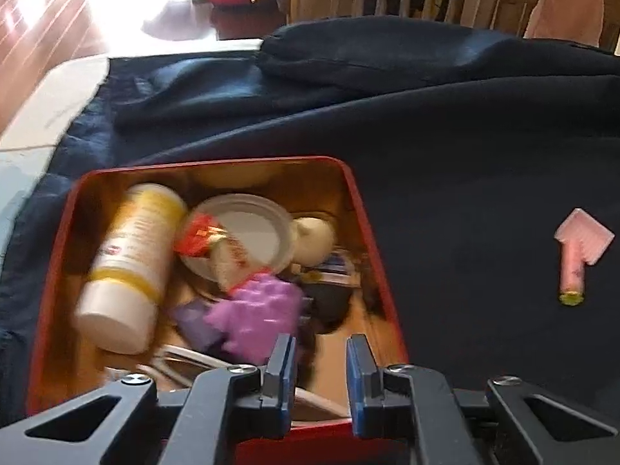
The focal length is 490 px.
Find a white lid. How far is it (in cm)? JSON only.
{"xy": [113, 317], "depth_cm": 24.0}
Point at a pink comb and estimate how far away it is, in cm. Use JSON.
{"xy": [582, 227], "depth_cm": 37.6}
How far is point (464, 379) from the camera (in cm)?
28.5
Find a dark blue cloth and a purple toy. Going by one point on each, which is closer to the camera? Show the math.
Dark blue cloth: at (471, 139), depth: about 42.3 cm
Purple toy: at (263, 311), depth: about 24.7 cm
Comparison: 24.7 < 42.3
Answer: purple toy
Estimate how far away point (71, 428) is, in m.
0.076
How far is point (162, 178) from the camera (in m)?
0.310
